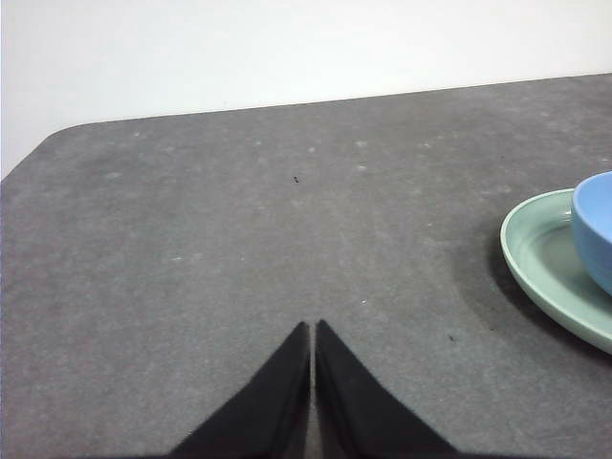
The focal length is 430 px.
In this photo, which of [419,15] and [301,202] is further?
[419,15]

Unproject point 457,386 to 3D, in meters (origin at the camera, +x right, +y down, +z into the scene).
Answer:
(0.080, 0.087, 0.242)

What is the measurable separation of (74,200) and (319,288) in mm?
297

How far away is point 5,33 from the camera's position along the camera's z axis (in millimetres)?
589

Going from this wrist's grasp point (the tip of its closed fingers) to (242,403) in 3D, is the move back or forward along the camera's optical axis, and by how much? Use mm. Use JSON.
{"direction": "back", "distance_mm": 43}

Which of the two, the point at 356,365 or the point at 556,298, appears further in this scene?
the point at 556,298

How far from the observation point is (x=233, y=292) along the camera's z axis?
0.32m

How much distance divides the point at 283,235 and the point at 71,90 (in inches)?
18.55

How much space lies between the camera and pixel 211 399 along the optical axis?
243mm

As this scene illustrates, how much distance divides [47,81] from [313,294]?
22.19 inches

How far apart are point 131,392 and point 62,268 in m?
0.16

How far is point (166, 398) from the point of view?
245 millimetres

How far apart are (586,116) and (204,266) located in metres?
0.55

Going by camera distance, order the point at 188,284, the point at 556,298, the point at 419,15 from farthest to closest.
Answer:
the point at 419,15 > the point at 188,284 > the point at 556,298

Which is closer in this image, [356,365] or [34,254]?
[356,365]

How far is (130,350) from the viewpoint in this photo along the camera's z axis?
0.906ft

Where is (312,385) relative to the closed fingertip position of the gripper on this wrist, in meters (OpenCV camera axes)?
(-0.002, 0.057, 0.118)

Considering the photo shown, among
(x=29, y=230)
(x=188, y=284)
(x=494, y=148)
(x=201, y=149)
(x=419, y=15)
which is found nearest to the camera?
(x=188, y=284)

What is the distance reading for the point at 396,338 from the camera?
0.896 feet

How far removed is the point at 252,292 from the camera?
31.8 cm

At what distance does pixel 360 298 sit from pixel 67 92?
1.890 ft

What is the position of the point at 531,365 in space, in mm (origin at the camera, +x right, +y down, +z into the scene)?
(125, 78, 251)

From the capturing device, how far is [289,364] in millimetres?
95

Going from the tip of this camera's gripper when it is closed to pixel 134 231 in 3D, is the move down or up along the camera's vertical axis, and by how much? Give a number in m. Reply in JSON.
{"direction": "up", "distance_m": 0.028}

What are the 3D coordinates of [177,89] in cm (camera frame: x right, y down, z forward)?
(-20.6, -21.4, 66.2)

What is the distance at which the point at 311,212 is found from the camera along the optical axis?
410 millimetres

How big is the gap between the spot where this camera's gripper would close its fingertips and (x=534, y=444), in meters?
0.16
